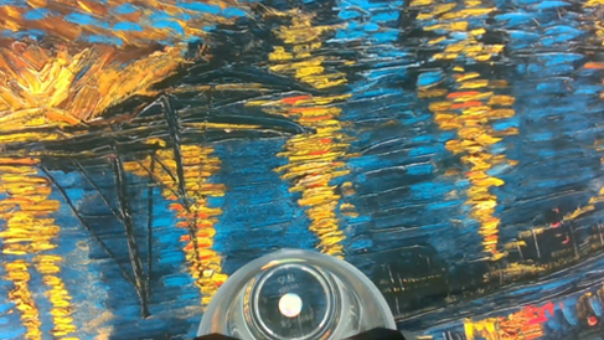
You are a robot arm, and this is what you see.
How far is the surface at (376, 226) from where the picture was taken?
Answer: ~494 millimeters.
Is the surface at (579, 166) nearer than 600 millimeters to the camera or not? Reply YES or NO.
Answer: YES.
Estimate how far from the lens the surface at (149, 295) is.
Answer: ~487 millimeters.
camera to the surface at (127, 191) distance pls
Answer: ~485 millimeters.
